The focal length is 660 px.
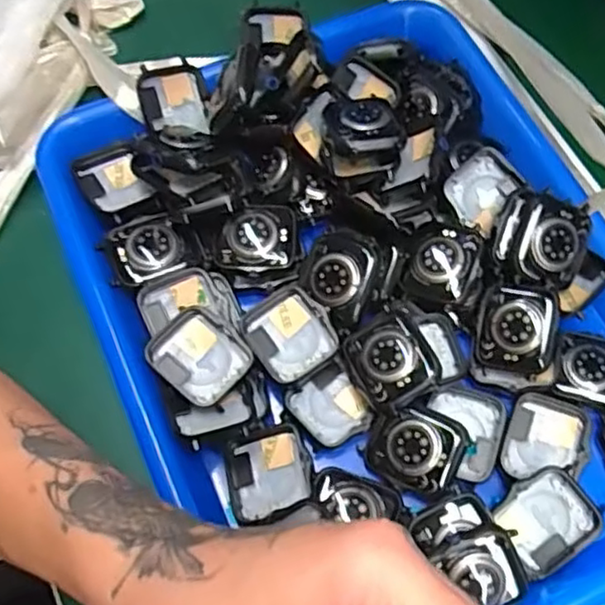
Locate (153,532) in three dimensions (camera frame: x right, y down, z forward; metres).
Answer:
(-0.048, 0.075, 0.213)

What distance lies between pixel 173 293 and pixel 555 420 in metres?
0.196

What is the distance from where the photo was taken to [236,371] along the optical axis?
31.0cm

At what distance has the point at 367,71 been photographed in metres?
0.354

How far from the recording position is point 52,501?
8.90 inches

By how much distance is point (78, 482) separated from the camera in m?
0.230

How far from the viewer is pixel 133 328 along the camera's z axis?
0.321m

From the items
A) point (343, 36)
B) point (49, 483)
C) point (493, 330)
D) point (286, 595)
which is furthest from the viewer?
point (343, 36)

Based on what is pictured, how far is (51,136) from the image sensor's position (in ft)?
1.200

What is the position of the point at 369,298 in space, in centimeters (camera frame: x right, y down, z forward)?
(3.3, -0.2, 32.3)

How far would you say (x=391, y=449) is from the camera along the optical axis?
11.52 inches

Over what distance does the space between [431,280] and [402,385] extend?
0.058 meters

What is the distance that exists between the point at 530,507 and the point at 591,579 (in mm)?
39

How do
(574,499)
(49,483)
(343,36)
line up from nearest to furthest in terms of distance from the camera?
(49,483) < (574,499) < (343,36)

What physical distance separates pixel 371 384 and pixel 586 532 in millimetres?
116

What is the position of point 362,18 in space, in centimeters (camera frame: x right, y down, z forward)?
(3.6, -16.6, 39.5)

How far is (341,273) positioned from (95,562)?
6.65 inches

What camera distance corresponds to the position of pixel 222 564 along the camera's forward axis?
19.2cm

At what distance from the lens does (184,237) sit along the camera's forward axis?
1.129ft

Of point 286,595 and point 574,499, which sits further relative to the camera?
point 574,499

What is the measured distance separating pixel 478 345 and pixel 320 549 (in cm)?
16.1

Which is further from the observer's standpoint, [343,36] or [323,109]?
[343,36]

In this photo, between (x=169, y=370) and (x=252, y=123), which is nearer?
(x=169, y=370)
